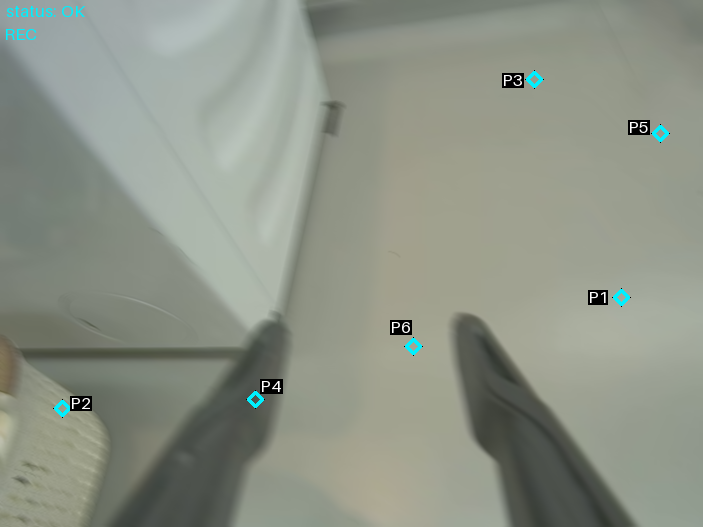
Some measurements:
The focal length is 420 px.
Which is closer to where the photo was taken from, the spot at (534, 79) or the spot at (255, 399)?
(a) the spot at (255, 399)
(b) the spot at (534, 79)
a
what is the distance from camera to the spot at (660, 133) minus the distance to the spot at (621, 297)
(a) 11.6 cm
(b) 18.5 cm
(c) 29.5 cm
a
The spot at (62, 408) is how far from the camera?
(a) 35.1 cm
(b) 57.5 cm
a
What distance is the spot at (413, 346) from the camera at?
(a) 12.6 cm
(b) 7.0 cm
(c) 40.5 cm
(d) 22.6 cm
c
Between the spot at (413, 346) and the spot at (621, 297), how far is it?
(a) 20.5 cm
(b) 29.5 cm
a
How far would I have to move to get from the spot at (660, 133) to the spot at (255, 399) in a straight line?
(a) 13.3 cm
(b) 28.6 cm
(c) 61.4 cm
c
